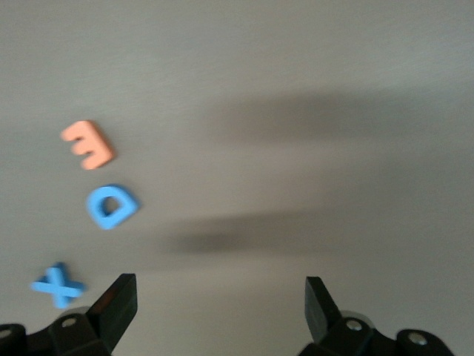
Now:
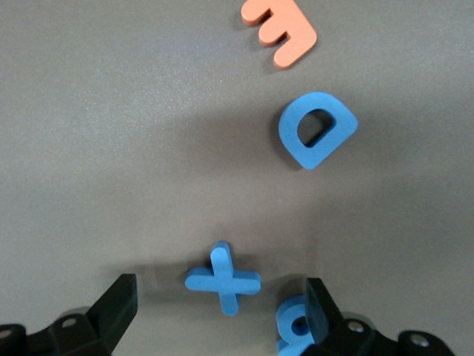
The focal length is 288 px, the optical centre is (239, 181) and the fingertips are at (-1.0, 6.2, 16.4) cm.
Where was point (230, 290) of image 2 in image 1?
[61, 293]
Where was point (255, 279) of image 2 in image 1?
[80, 288]
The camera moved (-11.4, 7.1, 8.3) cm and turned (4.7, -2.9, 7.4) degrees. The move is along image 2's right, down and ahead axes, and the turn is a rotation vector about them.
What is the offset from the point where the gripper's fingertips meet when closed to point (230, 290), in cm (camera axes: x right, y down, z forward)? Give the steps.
In image 1: (61, 293)
Lens distortion: small
With the camera's turn undone = (61, 293) rotated by (-4.7, 2.9, -7.4) degrees = (91, 339)
Disparity in x = 91 − 230 = -139 px
Pixels from centre = 91 − 239 = -148 px
Depth = (focal length × move right − pixels from centre × move ahead) ÷ disparity = (288 × (-11.4) − (-148) × 8.3) ÷ (-139) = (-3283.2 − (-1228.4)) ÷ (-139) = -2054.8 ÷ (-139) = 14.8 cm
Right of the camera = (x − centre x) × depth ÷ focal length = (230 − 239) × 14.8 ÷ 288 = -0.5 cm
Down from the camera = (y − centre y) × depth ÷ focal length = (290 − 181) × 14.8 ÷ 288 = 5.6 cm
From the fingertips = (right, down, depth) − fingertips = (-0.5, 5.6, 14.8) − (-1.0, 6.2, 16.4) = (0.5, -0.6, -1.6) cm
If I closed now, would that point be between the fingertips? yes
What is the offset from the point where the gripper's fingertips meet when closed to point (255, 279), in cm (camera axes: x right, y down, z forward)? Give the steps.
In image 1: (80, 288)
Lens distortion: small
With the camera's turn undone = (80, 288) rotated by (-4.7, 2.9, -7.4) degrees = (110, 332)
Disparity in x = 110 − 255 = -145 px
Pixels from centre = 110 − 239 = -129 px
Depth = (focal length × move right − pixels from centre × move ahead) ÷ disparity = (288 × (-11.4) − (-129) × 8.3) ÷ (-145) = (-3283.2 − (-1070.7)) ÷ (-145) = -2212.5 ÷ (-145) = 15.3 cm
Right of the camera = (x − centre x) × depth ÷ focal length = (255 − 239) × 15.3 ÷ 288 = 0.9 cm
Down from the camera = (y − centre y) × depth ÷ focal length = (279 − 181) × 15.3 ÷ 288 = 5.2 cm
From the fingertips = (right, down, depth) − fingertips = (0.9, 5.2, 15.3) − (-1.0, 6.2, 16.4) = (1.9, -1.0, -1.1) cm
If I closed now, would that point be between the fingertips? maybe
